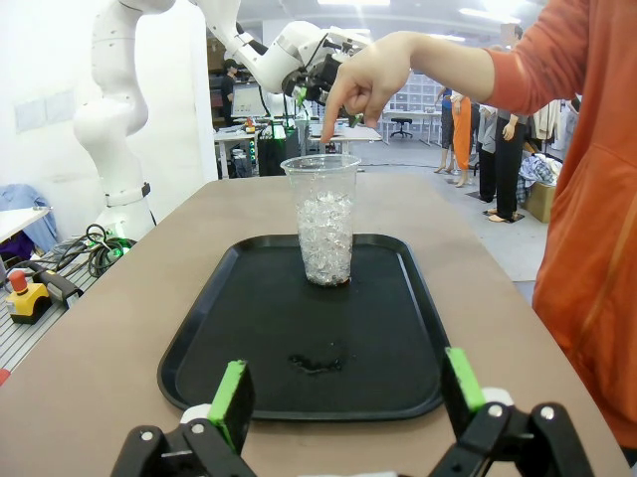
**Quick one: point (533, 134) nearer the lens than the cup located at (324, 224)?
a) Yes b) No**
b) No

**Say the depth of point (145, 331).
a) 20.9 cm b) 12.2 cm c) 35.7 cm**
c) 35.7 cm

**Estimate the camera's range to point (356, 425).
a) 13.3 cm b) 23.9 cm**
b) 23.9 cm

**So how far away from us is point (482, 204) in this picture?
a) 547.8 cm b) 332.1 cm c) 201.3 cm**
b) 332.1 cm

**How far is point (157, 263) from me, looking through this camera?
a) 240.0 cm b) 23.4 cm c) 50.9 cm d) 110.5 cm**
c) 50.9 cm

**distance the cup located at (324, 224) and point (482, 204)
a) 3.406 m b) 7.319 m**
a) 3.406 m

